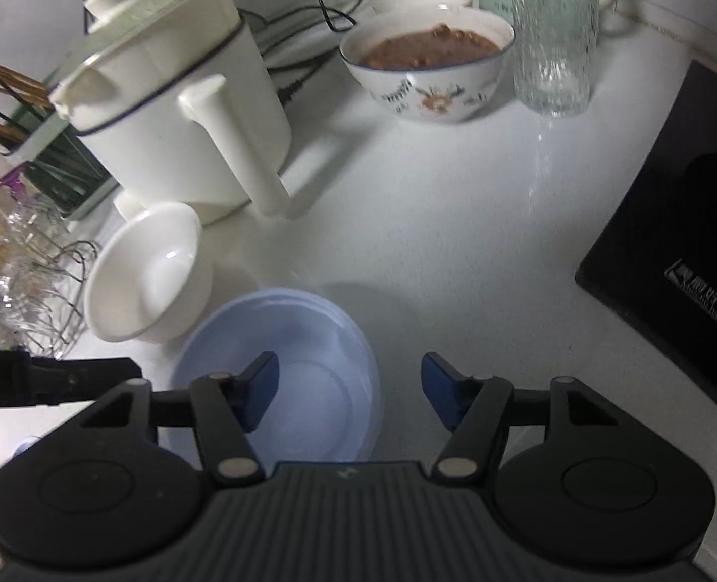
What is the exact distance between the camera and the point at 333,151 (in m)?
0.31

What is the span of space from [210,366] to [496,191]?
0.22 meters

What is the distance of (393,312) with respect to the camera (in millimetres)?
226

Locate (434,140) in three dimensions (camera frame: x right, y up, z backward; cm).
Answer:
(6.4, 12.4, -28.9)

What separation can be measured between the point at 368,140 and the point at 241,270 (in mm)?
156

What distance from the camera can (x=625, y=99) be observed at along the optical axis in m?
0.27

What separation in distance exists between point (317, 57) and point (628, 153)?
378mm

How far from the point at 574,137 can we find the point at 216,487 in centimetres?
33.4

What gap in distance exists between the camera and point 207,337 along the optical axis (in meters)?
0.20

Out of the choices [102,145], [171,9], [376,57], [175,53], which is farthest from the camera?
[376,57]

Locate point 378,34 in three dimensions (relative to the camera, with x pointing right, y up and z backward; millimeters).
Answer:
(21, 247, -299)

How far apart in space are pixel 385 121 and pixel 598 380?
0.27m

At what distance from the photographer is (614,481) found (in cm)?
4.7

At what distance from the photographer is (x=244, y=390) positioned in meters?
0.10

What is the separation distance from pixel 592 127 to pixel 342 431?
12.39 inches

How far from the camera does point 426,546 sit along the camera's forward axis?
4.1cm

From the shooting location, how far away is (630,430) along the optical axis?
0.192ft

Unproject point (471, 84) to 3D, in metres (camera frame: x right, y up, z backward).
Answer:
(0.084, 0.149, -0.234)

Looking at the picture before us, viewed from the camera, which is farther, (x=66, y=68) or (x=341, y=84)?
(x=341, y=84)

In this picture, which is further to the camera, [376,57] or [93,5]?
[376,57]

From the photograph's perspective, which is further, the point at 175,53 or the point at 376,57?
the point at 376,57

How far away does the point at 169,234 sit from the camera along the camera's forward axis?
27.2 centimetres

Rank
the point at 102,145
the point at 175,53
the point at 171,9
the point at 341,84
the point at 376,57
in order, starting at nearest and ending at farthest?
the point at 171,9
the point at 175,53
the point at 102,145
the point at 376,57
the point at 341,84
